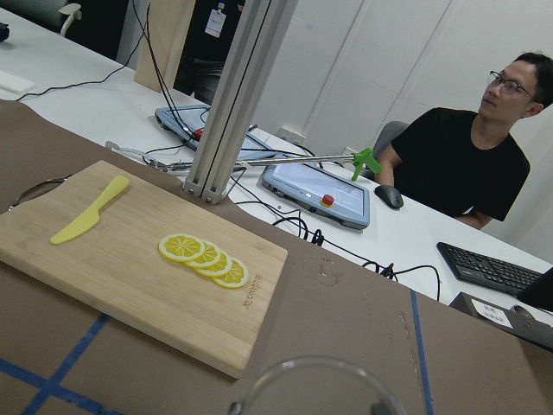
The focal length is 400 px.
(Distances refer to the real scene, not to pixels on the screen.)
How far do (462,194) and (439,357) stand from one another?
1105 mm

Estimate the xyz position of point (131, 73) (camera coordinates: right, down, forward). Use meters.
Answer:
(-0.480, -0.435, 1.315)

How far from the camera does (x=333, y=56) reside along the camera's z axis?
2.35m

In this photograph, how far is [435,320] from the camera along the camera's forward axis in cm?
65.8

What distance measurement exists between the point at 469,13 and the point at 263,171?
1.75 metres

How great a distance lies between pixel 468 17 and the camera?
2.13 meters

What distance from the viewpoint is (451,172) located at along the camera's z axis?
5.034ft

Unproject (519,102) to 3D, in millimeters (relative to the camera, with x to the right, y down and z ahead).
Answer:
(821, -352, 1352)

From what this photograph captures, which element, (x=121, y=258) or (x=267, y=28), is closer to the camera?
(x=121, y=258)

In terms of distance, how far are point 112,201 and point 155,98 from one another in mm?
742

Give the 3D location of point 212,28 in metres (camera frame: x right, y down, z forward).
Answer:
(-0.242, -0.665, 1.500)

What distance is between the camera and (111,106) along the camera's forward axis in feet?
3.49

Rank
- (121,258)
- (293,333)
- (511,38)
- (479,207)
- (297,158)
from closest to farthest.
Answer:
(121,258) < (293,333) < (297,158) < (479,207) < (511,38)

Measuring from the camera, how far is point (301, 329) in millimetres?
524

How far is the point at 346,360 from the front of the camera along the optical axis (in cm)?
51.1

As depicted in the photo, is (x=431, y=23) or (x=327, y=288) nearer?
(x=327, y=288)

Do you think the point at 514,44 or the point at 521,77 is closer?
the point at 521,77

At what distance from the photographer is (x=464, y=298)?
82.0 centimetres

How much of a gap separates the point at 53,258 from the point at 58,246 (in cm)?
2.1

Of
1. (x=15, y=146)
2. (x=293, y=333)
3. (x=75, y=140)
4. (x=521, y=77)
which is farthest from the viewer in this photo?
(x=521, y=77)

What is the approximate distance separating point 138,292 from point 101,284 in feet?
0.13

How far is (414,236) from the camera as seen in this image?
112.8 centimetres

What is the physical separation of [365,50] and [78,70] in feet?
5.40
